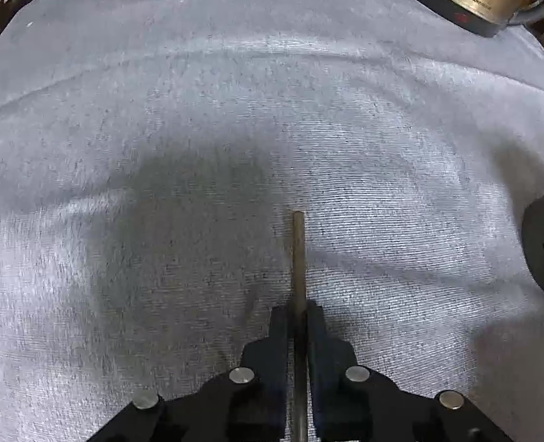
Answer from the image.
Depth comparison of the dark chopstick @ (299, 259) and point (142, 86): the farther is point (142, 86).
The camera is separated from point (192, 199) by 14.4 cm.
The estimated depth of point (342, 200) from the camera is 15.1 cm.
